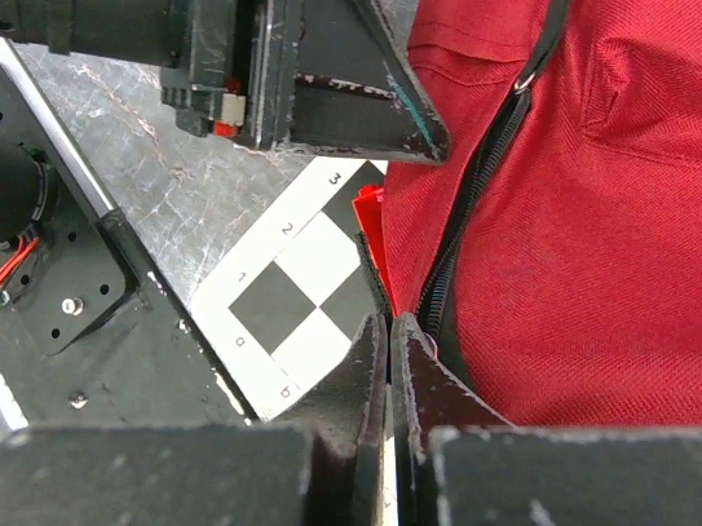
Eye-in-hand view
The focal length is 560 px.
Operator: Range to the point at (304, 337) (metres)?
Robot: 0.296 m
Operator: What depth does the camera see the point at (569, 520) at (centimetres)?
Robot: 3.0 cm
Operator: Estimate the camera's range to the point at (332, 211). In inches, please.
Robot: 11.8 in
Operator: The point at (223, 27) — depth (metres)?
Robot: 0.175 m
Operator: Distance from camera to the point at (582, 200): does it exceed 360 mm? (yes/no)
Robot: no
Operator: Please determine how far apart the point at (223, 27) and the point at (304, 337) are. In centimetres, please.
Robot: 16.5 cm
